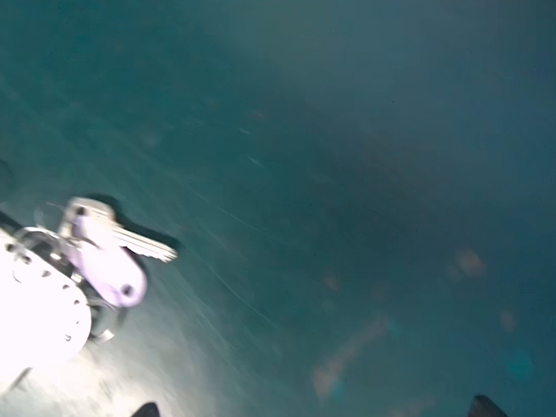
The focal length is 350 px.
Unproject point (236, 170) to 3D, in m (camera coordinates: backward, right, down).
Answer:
(-0.189, -0.021, -0.019)

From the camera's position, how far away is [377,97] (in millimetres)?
195

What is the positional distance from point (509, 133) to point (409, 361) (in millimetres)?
141

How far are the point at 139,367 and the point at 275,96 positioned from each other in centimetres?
15.2

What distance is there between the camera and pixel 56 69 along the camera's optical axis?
0.184 metres

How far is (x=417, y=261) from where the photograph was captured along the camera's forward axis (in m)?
0.195

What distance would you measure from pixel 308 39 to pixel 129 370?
0.190 m

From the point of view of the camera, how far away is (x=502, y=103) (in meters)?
0.199

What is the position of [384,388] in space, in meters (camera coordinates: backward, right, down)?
(-0.193, 0.062, 0.098)

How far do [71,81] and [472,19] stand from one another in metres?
0.223

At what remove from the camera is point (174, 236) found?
0.187m

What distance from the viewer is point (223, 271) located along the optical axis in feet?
0.617

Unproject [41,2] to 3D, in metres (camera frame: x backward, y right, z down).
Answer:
(-0.184, -0.115, -0.094)

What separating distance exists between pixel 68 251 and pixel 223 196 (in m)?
0.080

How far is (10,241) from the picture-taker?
0.590 ft

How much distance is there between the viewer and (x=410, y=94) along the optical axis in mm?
196

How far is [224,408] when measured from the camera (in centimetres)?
18.7

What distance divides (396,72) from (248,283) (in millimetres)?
138
